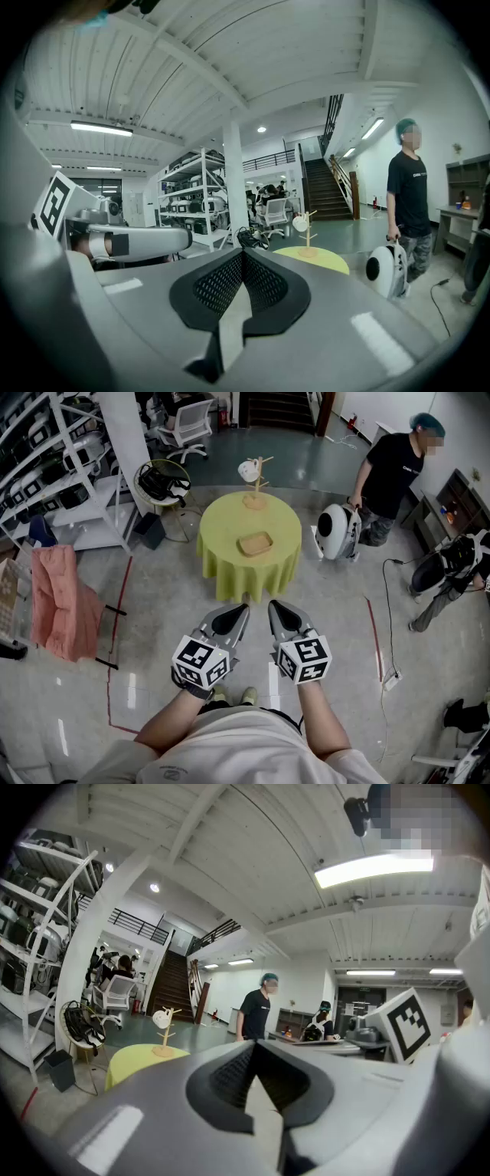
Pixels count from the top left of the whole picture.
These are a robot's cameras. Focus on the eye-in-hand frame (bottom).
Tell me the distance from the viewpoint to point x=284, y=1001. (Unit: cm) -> 297.7 cm
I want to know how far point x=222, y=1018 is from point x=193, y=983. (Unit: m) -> 1.770 m
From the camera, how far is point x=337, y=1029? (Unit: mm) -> 3829 mm
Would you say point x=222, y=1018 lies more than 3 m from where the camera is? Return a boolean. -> true
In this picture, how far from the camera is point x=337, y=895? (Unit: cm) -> 123.1 cm
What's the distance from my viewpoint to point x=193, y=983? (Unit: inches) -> 179.5 in
